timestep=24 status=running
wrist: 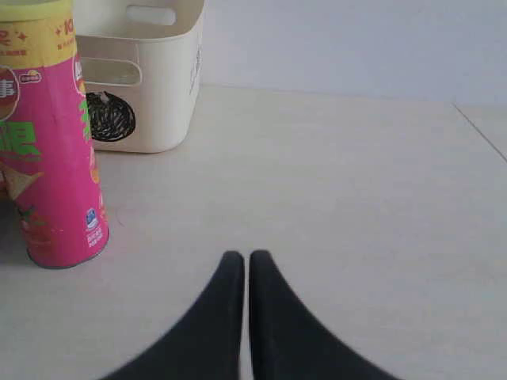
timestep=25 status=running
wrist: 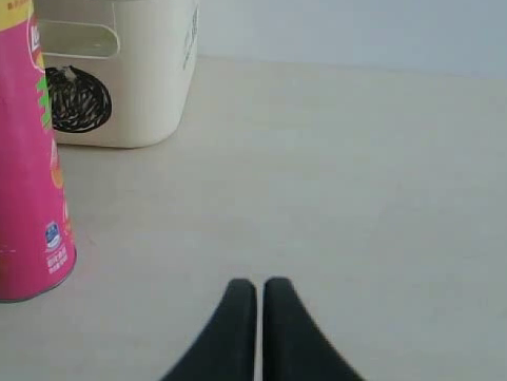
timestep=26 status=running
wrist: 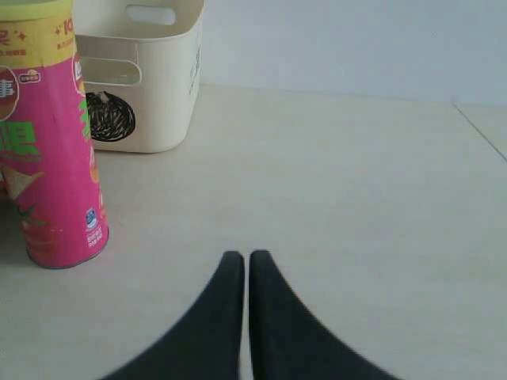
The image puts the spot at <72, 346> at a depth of 277 mm.
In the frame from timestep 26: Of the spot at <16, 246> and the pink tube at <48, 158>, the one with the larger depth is the spot at <16, 246>.
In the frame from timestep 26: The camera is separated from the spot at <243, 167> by 469 mm.
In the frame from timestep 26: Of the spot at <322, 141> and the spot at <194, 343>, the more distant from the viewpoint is the spot at <322, 141>.
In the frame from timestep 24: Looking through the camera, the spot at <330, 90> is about 660 mm away.
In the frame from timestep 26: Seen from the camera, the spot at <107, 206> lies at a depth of 397 mm.
